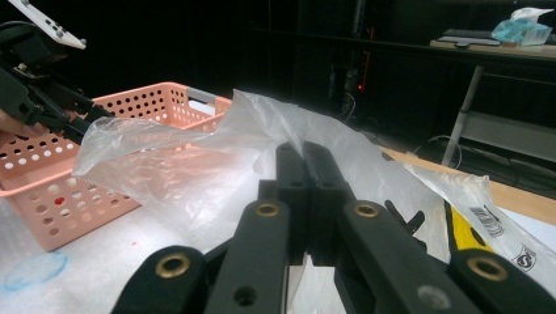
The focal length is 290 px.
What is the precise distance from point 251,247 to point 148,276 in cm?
2.0

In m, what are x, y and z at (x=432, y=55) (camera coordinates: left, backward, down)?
(-0.500, -0.917, -0.329)

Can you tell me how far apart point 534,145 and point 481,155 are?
255 millimetres

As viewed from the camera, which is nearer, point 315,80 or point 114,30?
point 114,30

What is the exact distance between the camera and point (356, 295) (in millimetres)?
70

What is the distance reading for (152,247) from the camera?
29.2 cm

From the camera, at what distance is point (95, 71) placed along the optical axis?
3.416 ft

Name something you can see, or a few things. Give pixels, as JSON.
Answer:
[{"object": "bag", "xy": [196, 162]}]

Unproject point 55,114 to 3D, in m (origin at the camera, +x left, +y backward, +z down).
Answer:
(0.212, -0.270, -0.041)

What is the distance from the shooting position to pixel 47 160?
423 millimetres

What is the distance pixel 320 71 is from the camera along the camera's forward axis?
62.92 inches

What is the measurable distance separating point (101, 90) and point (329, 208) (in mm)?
1245

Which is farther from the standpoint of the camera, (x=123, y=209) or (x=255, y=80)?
(x=255, y=80)

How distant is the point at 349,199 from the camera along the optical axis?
0.080 m

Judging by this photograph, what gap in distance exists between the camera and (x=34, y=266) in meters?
0.274

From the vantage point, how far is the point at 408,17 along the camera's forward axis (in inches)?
66.71

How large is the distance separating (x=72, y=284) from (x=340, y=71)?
183.8 centimetres

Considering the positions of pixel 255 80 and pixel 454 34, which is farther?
pixel 255 80
